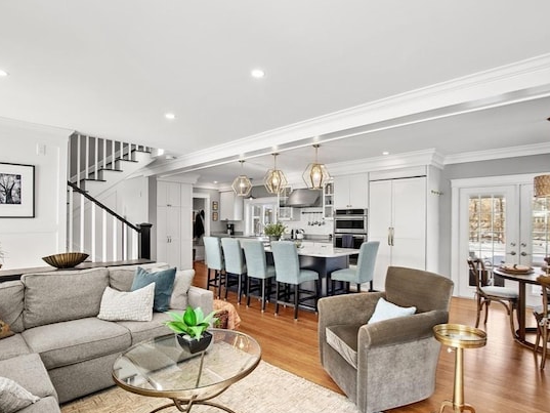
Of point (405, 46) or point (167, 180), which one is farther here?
point (167, 180)

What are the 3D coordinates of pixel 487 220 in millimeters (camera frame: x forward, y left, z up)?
(5478, -3627, -246)

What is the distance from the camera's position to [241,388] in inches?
102

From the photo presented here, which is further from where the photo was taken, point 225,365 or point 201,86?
point 201,86

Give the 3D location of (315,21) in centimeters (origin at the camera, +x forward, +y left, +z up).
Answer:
(205, -26, 115)

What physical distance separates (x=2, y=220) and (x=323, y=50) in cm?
435

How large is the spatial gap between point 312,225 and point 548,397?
19.5 feet

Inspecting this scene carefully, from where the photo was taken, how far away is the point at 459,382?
198 cm

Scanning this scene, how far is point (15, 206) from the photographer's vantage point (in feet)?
14.2

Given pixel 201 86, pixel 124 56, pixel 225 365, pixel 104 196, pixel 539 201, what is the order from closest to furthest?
pixel 225 365
pixel 124 56
pixel 201 86
pixel 539 201
pixel 104 196

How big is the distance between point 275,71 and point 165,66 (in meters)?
0.87

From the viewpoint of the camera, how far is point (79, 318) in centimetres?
295

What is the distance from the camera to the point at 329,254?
469 cm

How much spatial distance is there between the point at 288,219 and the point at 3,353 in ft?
22.2

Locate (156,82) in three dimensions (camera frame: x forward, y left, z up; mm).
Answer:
(3002, 1053, 1104)

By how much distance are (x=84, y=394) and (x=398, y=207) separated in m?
5.17

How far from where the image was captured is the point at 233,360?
2.12 metres

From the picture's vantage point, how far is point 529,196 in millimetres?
5063

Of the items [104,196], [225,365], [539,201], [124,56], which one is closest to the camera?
[225,365]

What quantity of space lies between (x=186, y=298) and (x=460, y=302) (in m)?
4.48

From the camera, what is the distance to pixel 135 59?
2.58m

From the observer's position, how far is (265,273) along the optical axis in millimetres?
4869
